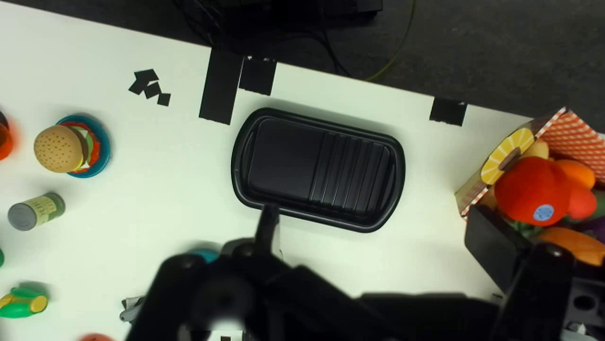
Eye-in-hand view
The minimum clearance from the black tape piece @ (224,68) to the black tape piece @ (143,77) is 0.072 m.
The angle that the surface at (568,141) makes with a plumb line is 12°.
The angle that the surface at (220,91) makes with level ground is 0°.
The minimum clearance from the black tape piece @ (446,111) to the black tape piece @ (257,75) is 0.240 m.
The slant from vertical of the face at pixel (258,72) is 88°.
